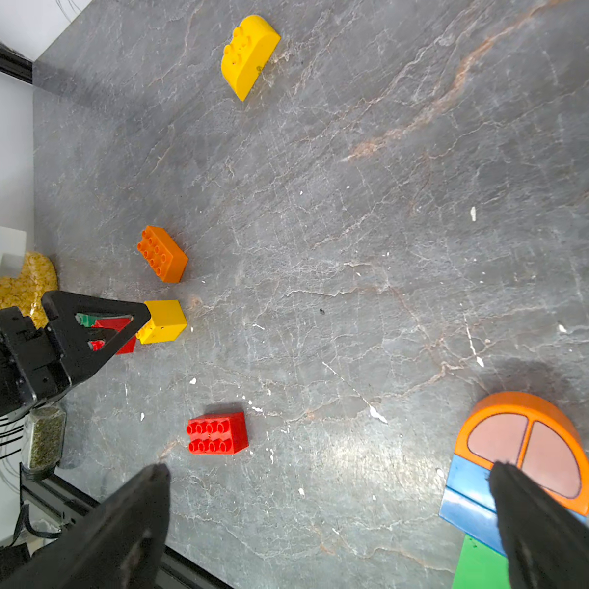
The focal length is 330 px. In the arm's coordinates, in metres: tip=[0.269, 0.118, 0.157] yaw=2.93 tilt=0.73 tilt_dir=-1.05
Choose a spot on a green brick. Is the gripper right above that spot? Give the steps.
Green brick: pixel (483, 565)
Where the gripper would land: (447, 387)
Offset right in the image ≈ 0.024 m
Offset up in the image ≈ -0.084 m
Image right, in the arm's axes = (cos(yaw), sin(yaw)) = (cos(2.93), sin(2.93)) = (-0.978, 0.210)
Image up, in the arm's axes = (-sin(yaw), cos(yaw)) = (-0.210, -0.978)
Move = offset right × image right + offset up × image up = 0.024 × (-0.978, 0.210) + (-0.084) × (-0.210, -0.978) = (-0.006, 0.087) m
New position = tip + move = (0.269, 0.118) + (-0.006, 0.087) = (0.263, 0.205) m
Distance to move = √((-0.006)² + 0.087²) = 0.087 m
Lined up (within 0.02 m)? 0.087 ≥ 0.02, so no
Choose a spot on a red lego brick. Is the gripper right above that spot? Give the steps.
Red lego brick: pixel (218, 432)
Where the gripper would land: (447, 387)
Offset right in the image ≈ -0.210 m
Offset up in the image ≈ -0.061 m
Image right, in the arm's axes = (cos(yaw), sin(yaw)) = (cos(2.93), sin(2.93)) = (-0.978, 0.210)
Image up, in the arm's axes = (-sin(yaw), cos(yaw)) = (-0.210, -0.978)
Move = offset right × image right + offset up × image up = -0.210 × (-0.978, 0.210) + (-0.061) × (-0.210, -0.978) = (0.218, 0.016) m
New position = tip + move = (0.269, 0.118) + (0.218, 0.016) = (0.487, 0.134) m
Distance to move = √(0.218² + 0.016²) = 0.219 m
Lined up (within 0.02 m)? 0.219 ≥ 0.02, so no
